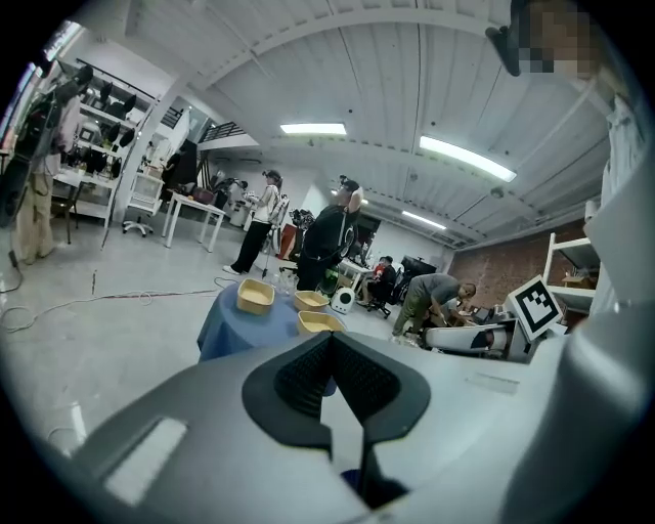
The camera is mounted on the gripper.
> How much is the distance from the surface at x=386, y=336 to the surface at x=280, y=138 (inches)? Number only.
187.3
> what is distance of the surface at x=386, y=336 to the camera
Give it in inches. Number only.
87.9
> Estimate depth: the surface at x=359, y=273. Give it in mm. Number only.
2626
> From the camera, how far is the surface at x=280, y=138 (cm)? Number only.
312.3
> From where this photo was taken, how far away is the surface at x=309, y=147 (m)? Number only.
3.172
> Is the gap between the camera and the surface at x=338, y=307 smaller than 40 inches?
No
